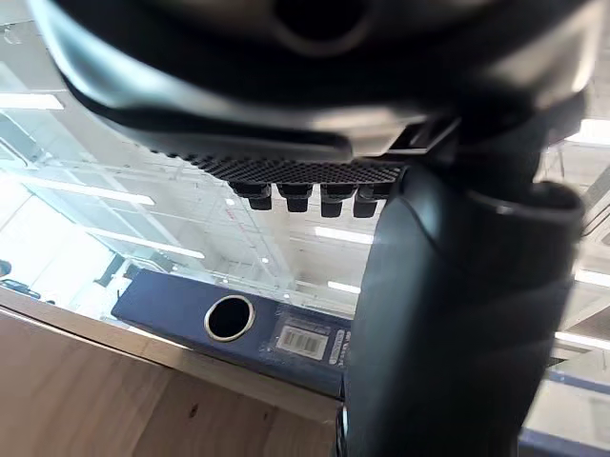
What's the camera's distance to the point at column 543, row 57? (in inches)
1.5 in
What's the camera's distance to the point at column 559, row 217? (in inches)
1.6 in
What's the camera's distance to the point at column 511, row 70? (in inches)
1.5 in
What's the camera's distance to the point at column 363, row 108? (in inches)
1.8 in
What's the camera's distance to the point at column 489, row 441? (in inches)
1.8 in
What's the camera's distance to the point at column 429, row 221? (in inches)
1.8 in
